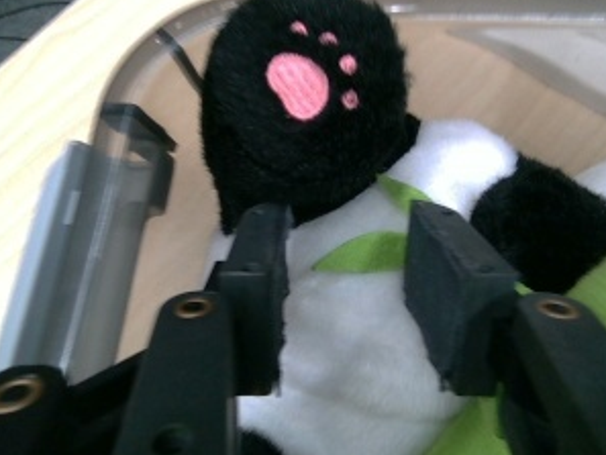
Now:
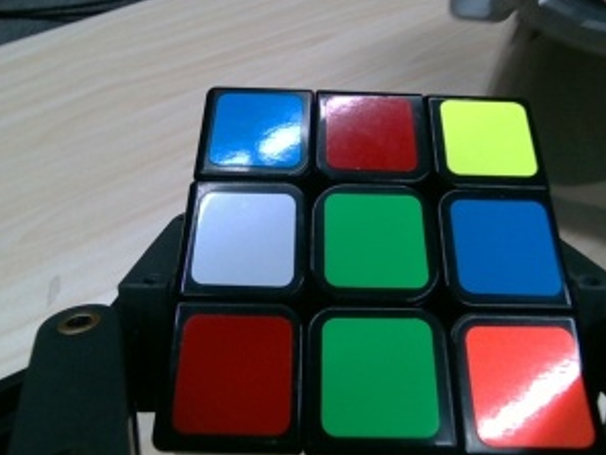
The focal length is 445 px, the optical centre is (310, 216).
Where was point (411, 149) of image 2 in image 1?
out of view
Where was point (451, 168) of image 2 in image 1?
out of view
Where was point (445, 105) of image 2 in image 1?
out of view
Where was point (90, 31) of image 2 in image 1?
out of view
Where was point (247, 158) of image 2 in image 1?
out of view
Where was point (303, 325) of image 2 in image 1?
out of view
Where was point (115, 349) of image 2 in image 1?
on the gripper
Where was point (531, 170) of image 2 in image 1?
out of view
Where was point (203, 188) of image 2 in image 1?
out of view
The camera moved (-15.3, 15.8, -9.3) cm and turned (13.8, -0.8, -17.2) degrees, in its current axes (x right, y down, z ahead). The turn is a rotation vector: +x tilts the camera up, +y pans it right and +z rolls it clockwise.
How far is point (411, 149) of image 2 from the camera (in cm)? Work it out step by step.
In image 1: out of view, so can't triangulate
Depth by eye ~ 8.2 cm
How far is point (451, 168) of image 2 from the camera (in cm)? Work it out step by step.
In image 1: out of view, so can't triangulate
Depth by eye ~ 8.0 cm
